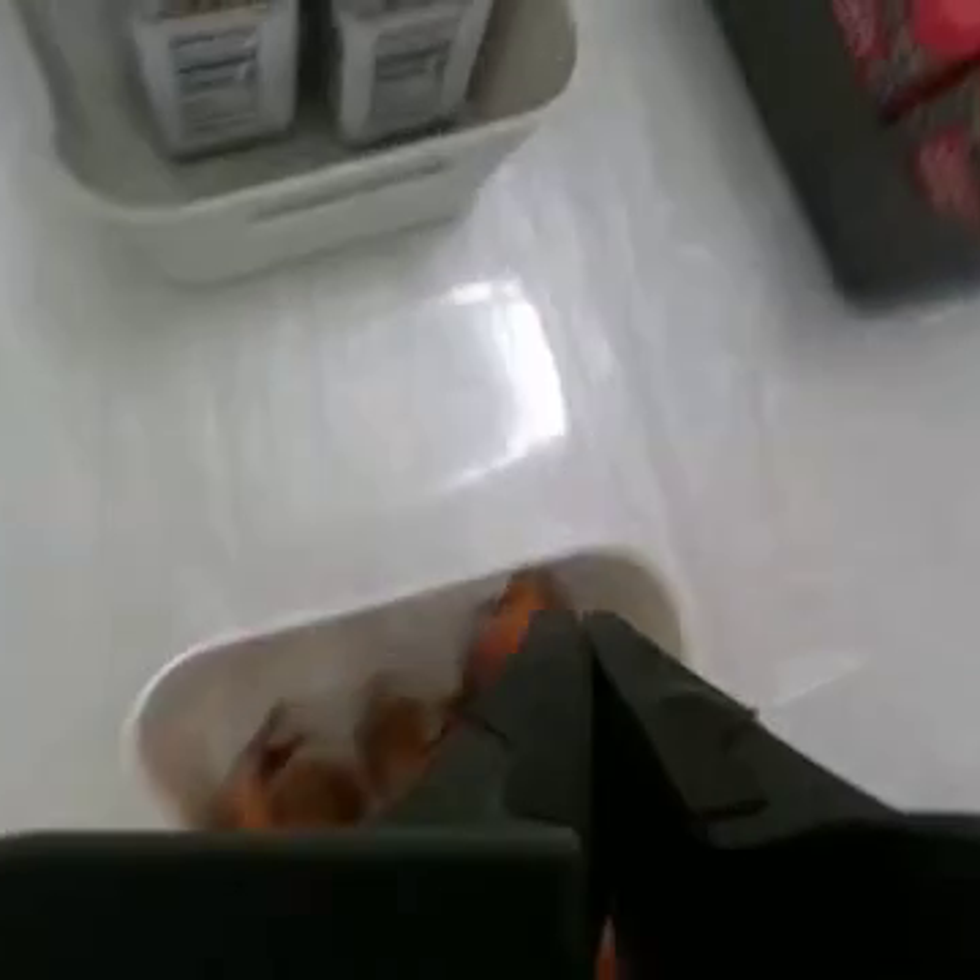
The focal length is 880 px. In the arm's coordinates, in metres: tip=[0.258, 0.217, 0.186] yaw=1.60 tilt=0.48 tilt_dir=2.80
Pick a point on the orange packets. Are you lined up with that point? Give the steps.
Orange packets: pixel (319, 777)
Spot straight below the gripper: (431, 601)
Gap right in the image ≈ -0.033 m
Gap up in the image ≈ -0.052 m
Image right, in the arm's axes = (cos(yaw), sin(yaw)) = (cos(1.60), sin(1.60)) = (-0.029, 1.000)
Image up, in the arm's axes = (-sin(yaw), cos(yaw)) = (-1.000, -0.029)
Move = gap right × image right + gap up × image up = -0.033 × (-0.029, 1.000) + (-0.052) × (-1.000, -0.029) = (0.053, -0.031) m
New position = tip + move = (0.258, 0.217) + (0.053, -0.031) = (0.311, 0.186) m
Distance to move = √(0.053² + (-0.031)²) = 0.061 m
Lined up (within 0.02 m)? 0.061 ≥ 0.02, so no
